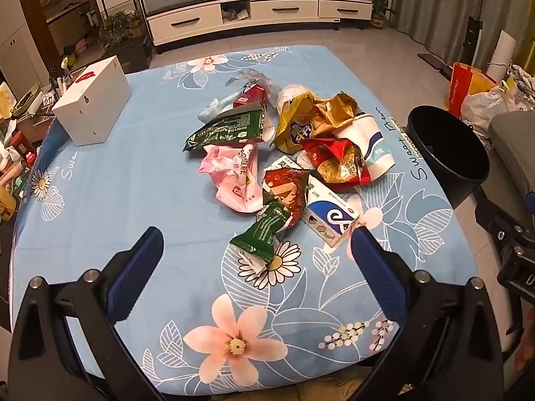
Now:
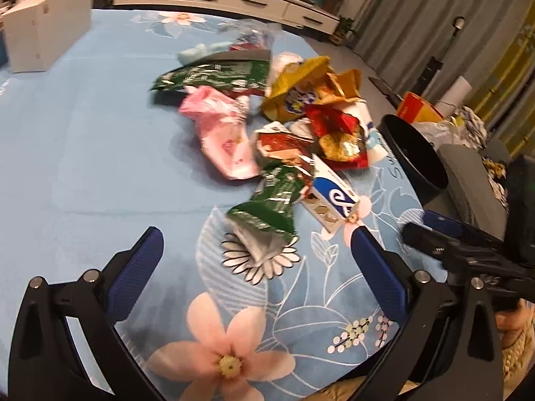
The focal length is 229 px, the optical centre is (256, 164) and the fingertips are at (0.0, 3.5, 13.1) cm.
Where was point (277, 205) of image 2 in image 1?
[261, 235]
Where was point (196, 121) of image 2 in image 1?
[211, 176]
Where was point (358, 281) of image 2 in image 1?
[355, 289]
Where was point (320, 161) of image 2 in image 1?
[322, 186]
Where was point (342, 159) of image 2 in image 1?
[341, 181]
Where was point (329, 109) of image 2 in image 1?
[321, 139]
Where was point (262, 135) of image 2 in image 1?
[268, 173]
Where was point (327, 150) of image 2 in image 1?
[326, 175]
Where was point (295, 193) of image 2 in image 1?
[279, 223]
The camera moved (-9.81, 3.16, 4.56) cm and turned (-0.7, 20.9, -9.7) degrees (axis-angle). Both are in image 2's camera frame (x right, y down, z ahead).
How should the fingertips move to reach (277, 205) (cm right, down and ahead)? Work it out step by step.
Same point in image 1: (261, 235)
Lens distortion: small
Corrected for the turn = (261, 235) rotated by (0.7, -20.9, 9.7) degrees = (162, 229)
Parallax in x = 162 - 277 = -115 px
Pixels from centre = 162 - 256 = -94 px
Depth = (focal length · move right - pixels from centre · move ahead) / parallax = (229 · (-9.81) - (-94) · 4.56) / (-115) = (-2246.49 - (-428.64)) / (-115) = -1817.85 / (-115) = 15.8 cm
Right of the camera = (x - centre x) · depth / focal length = (277 - 256) · 15.8 / 229 = 1.4 cm
Down from the camera = (y - centre y) · depth / focal length = (205 - 164) · 15.8 / 229 = 2.8 cm
From the fingertips = (right, down, depth) - fingertips = (1.4, 2.8, 15.8) - (0.0, 3.5, 13.1) = (1.4, -0.7, 2.7) cm
Would closing now pinch that exact spot? no
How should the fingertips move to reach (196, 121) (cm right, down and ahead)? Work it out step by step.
Same point in image 1: (211, 176)
Lens distortion: small
Corrected for the turn = (211, 176) rotated by (0.7, -20.9, 9.7) degrees = (112, 158)
Parallax in x = 112 - 196 = -84 px
Pixels from centre = 112 - 256 = -144 px
Depth = (focal length · move right - pixels from centre · move ahead) / parallax = (229 · (-9.81) - (-144) · 4.56) / (-84) = (-2246.49 - (-656.64)) / (-84) = -1589.85 / (-84) = 18.9 cm
Right of the camera ≈ -5.1 cm
Down from the camera ≈ -3.7 cm
From the fingertips = (right, down, depth) - fingertips = (-5.1, -3.7, 18.9) - (0.0, 3.5, 13.1) = (-5.1, -7.2, 5.8) cm
Would closing now pinch that exact spot? no
